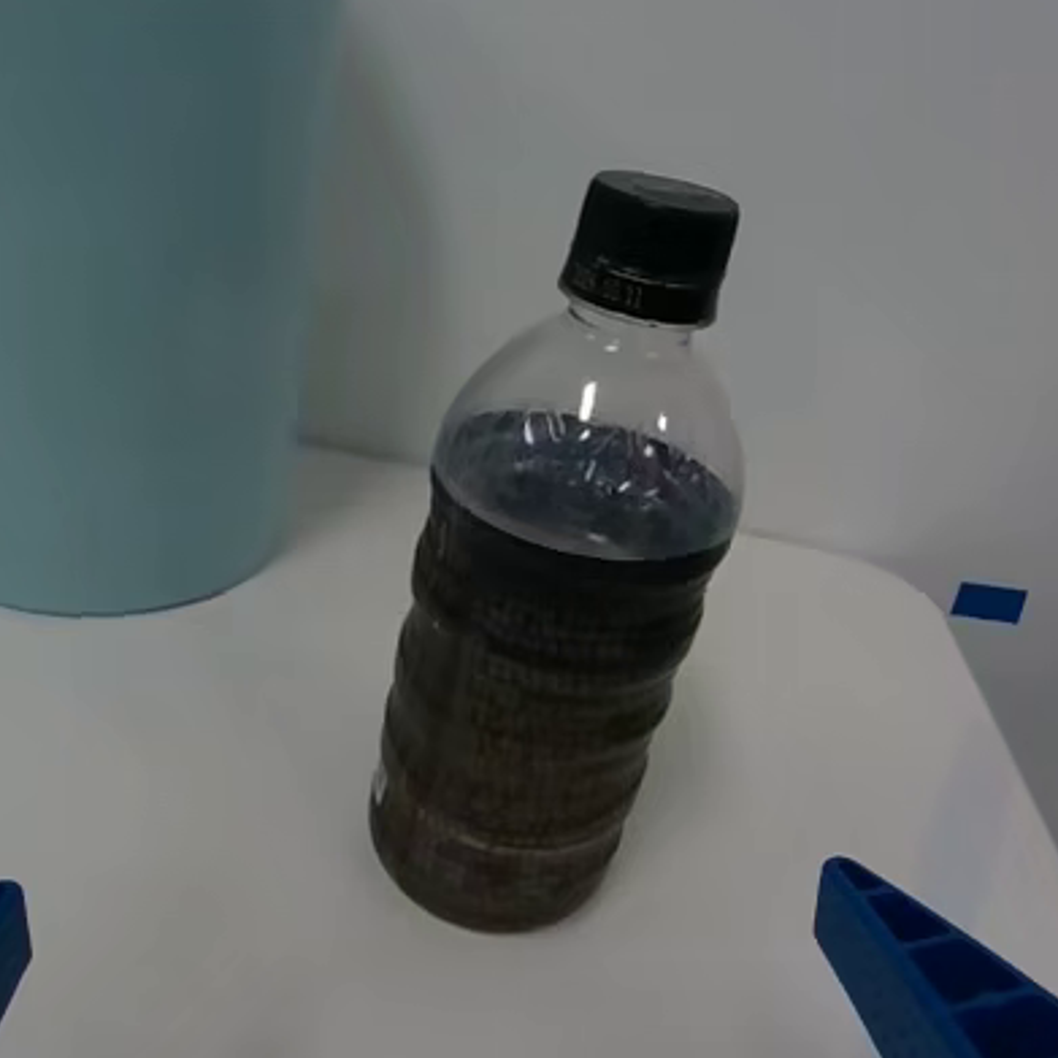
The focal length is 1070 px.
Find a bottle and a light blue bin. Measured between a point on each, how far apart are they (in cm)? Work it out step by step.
Bottle: at (577, 518), depth: about 21.4 cm
Light blue bin: at (74, 163), depth: about 28.4 cm
Gap across the image: about 16.0 cm
Depth gap = 28.4 - 21.4 = 7.0 cm
Total distance = sqrt(gap across the image^2 + depth gap^2) = sqrt(16.0^2 + 7.0^2) = 17.5 cm
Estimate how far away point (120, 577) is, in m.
0.36
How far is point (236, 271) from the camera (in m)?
0.33
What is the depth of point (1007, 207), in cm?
41.4
